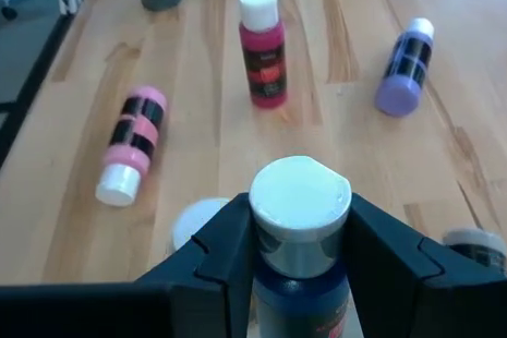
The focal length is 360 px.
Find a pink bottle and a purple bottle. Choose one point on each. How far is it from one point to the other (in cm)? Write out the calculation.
Pink bottle: pixel (135, 133), depth ≈ 26.8 cm
Purple bottle: pixel (397, 98), depth ≈ 27.9 cm
Gap in the image plane ≈ 20.4 cm
Depth gap = 27.9 - 26.8 = 1.1 cm
Straight-line distance = √(gap in the image plane² + depth gap²) = √(20.4² + 1.1²) = 20.4 cm
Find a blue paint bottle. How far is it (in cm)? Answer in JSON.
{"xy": [300, 195], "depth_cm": 9.4}
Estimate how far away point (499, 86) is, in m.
0.306
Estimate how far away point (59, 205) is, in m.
0.270
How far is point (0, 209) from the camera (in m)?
0.273
